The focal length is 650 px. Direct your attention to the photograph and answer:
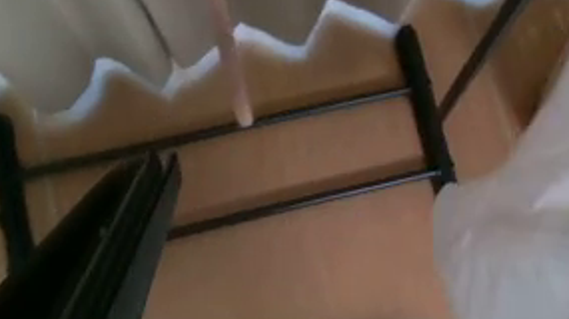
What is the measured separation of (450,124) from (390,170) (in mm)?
150

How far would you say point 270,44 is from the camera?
1.29 meters

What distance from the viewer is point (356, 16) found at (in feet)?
4.27

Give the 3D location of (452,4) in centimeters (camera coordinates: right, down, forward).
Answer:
(33.9, -31.2, 130.5)

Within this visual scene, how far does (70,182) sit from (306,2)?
1.736 feet

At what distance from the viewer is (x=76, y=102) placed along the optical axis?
4.159 ft

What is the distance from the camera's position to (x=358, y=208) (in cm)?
119.4

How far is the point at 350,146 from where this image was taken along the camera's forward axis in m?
1.23

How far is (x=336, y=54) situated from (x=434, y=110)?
223 millimetres

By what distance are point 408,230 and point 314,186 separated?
0.623 ft

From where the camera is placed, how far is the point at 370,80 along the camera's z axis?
1.26 meters

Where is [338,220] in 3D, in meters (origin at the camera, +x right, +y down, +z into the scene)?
(0.100, 0.111, 1.188)

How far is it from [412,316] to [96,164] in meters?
0.63

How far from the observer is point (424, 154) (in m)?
1.21

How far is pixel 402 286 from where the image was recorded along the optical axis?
1.15m

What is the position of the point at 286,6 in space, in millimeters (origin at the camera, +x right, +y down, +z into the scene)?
(7, -261, 1146)

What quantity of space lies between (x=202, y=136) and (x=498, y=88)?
57.3 cm

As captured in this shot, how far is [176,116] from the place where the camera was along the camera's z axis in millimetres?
1254
